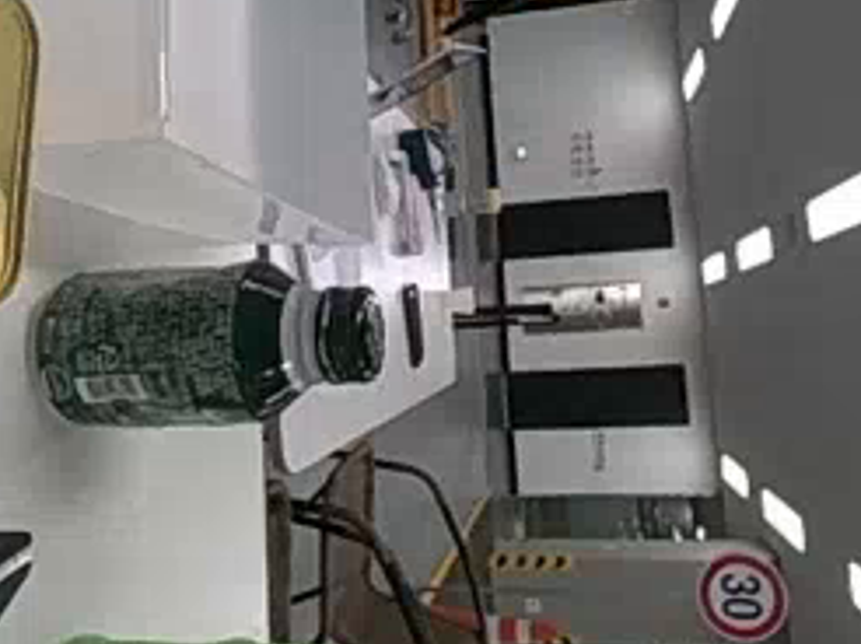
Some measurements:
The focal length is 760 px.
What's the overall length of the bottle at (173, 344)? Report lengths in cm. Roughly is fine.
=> 13 cm.
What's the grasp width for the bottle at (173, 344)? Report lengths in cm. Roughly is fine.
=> 6 cm.
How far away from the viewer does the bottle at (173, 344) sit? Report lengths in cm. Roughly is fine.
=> 28 cm.
